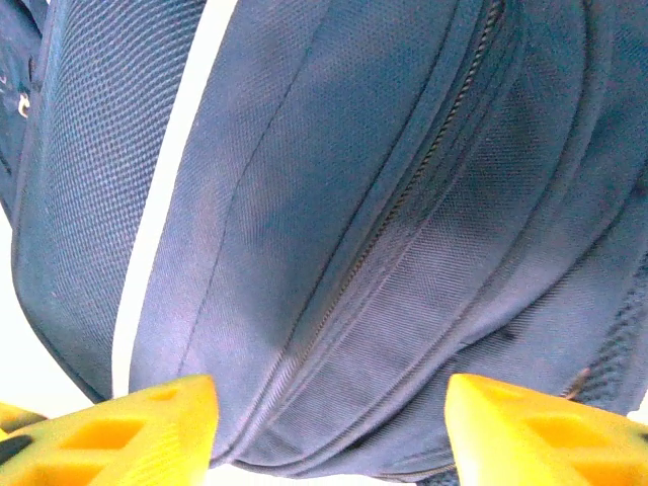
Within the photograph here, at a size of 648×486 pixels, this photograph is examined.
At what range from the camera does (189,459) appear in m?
0.08

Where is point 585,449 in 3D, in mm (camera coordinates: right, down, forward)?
(39, 30, 59)

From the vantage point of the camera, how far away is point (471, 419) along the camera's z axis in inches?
3.12

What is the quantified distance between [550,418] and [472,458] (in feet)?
0.06

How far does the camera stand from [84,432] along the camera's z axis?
0.07m

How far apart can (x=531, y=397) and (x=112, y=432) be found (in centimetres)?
7.9

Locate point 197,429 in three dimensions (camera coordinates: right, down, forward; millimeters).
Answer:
(-26, 38, 81)

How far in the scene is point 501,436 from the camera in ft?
0.22

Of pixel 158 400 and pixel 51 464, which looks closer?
pixel 51 464

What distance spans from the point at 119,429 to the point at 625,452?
0.271 feet

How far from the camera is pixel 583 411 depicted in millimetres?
70

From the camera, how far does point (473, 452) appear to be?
7.9cm

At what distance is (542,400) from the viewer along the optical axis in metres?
0.07

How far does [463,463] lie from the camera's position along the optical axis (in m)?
0.08

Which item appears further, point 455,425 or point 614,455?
point 455,425
